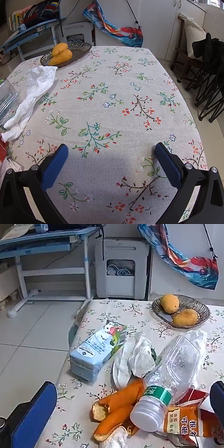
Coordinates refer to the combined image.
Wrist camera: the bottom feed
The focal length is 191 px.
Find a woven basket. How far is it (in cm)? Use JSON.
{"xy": [199, 311], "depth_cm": 47.3}
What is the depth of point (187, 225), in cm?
103.7
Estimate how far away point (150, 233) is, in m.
1.05
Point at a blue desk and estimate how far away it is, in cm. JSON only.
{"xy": [40, 243], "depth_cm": 94.7}
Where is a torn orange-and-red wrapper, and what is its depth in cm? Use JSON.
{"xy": [191, 423], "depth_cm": 19.5}
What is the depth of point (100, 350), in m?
0.29
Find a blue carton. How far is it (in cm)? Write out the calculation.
Location: (96, 350)
Edge pixels: (85, 340), (110, 358)
Size in the image = sqrt((110 - 85)**2 + (358 - 340)**2) = 31 px
Actual size ~ 5.0 cm
Depth = focal length * actual size / size in the image = 191 * 5.0 / 31 = 30.8 cm
